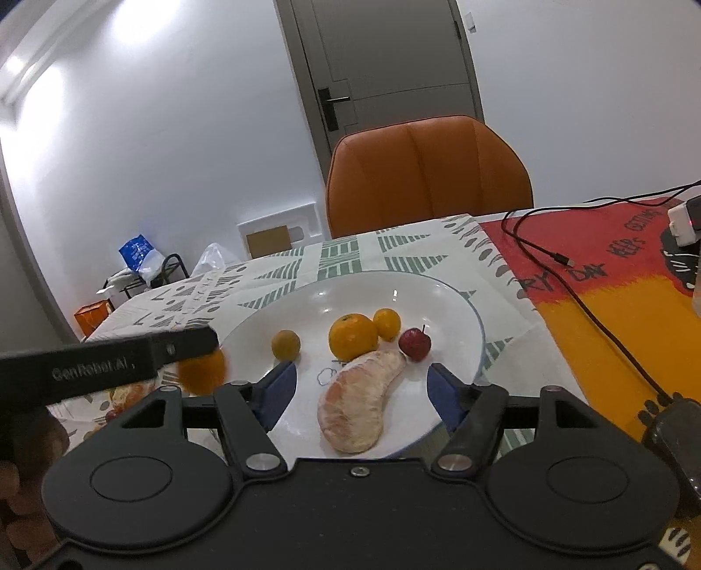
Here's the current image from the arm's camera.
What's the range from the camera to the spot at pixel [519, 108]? 41.2 inches
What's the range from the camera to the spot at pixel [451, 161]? 27.5 inches
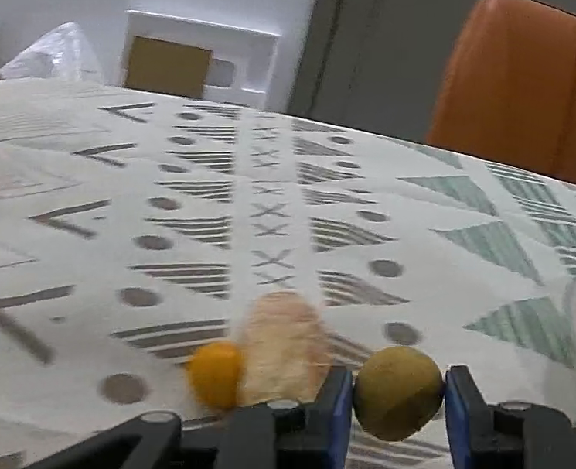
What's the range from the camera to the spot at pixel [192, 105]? 18.6 inches
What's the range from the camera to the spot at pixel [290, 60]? 64.0 inches
